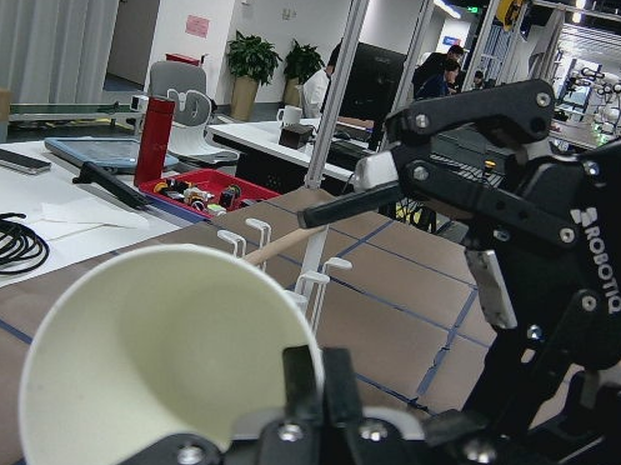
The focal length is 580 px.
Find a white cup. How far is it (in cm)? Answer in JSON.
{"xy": [165, 341], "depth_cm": 21.0}
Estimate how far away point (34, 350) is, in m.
0.170
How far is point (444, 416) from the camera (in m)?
0.217
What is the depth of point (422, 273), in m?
1.098
